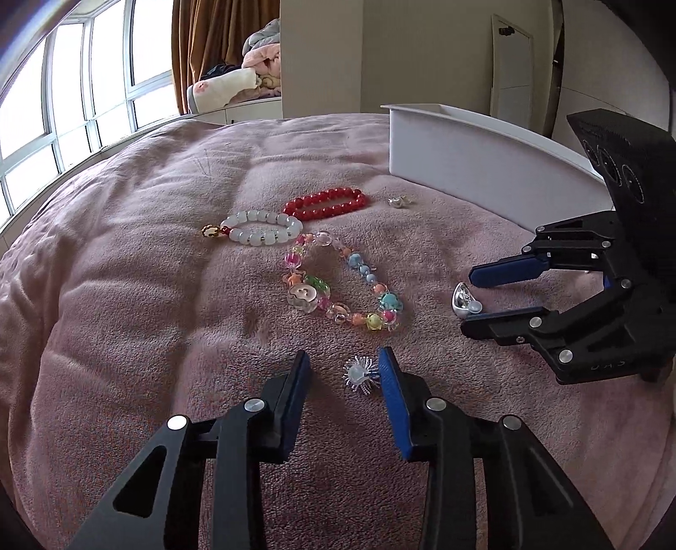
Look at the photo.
Which has more distance from the camera: the spot at (479, 471) or the spot at (242, 152)?
A. the spot at (242, 152)
B. the spot at (479, 471)
Answer: A
Is the spot at (436, 328) out past 3 inches from the camera?
A. Yes
B. No
Answer: A
How far is the spot at (258, 384) from me, looking through this camera?
A. 2.1 inches
B. 9.2 inches
C. 19.4 inches
D. 4.4 inches
Answer: D
Tell me the depth offset from the spot at (328, 362) to the spot at (309, 229).
A. 3.2 inches
B. 4.9 inches
C. 7.7 inches
D. 2.0 inches
Answer: A
What depth does the camera see the spot at (363, 470) at?
A. 6.2 inches
B. 3.5 inches
Answer: B
How far does the spot at (436, 328) sit from the spot at (363, 470)?
A. 1.6 inches
B. 0.8 inches
C. 3.5 inches
Answer: C
